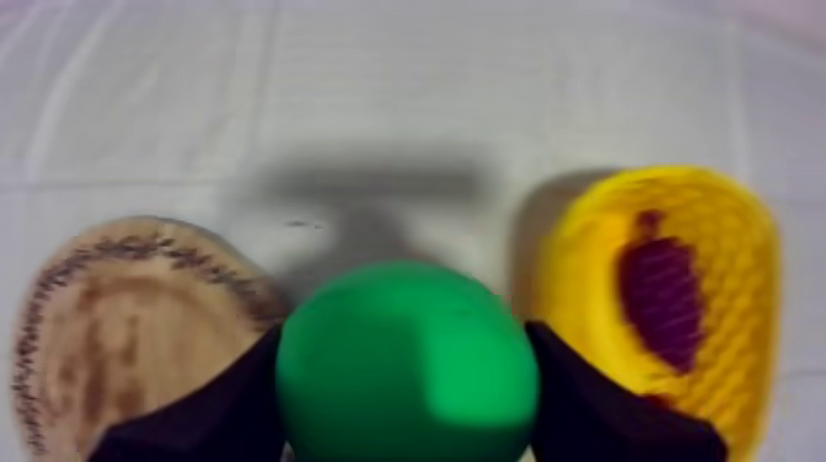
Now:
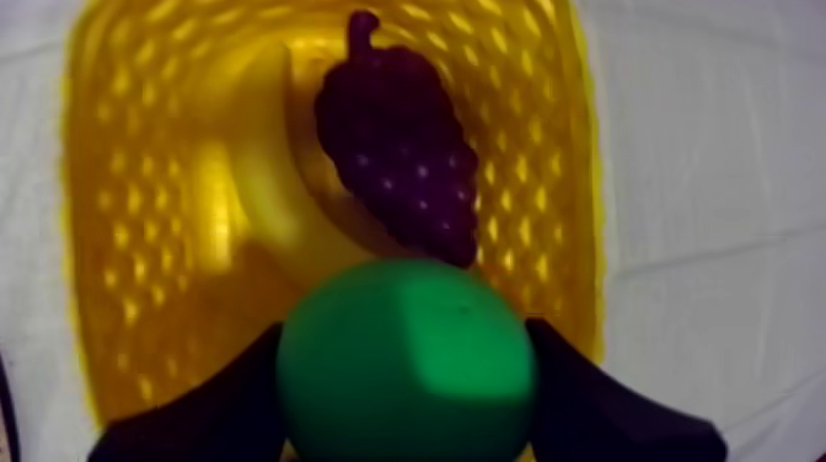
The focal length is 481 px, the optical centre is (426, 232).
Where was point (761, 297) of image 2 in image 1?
out of view
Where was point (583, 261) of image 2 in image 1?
[766, 378]
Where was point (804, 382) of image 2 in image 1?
out of view
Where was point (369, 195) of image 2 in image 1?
[654, 335]
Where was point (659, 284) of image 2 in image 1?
[781, 393]
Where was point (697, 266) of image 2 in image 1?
[804, 381]
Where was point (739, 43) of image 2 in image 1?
out of view
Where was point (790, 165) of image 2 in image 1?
out of view
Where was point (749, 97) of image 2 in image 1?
out of view
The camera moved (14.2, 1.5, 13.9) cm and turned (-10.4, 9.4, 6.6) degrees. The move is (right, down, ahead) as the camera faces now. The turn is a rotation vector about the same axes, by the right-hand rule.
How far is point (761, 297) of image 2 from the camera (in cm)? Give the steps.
Same point in image 1: out of view, so can't triangulate
Depth ≈ 32.2 cm
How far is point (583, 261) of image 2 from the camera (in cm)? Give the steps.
Same point in image 1: (766, 378)
Lens distortion: too large to triangulate
Depth ≈ 17.7 cm
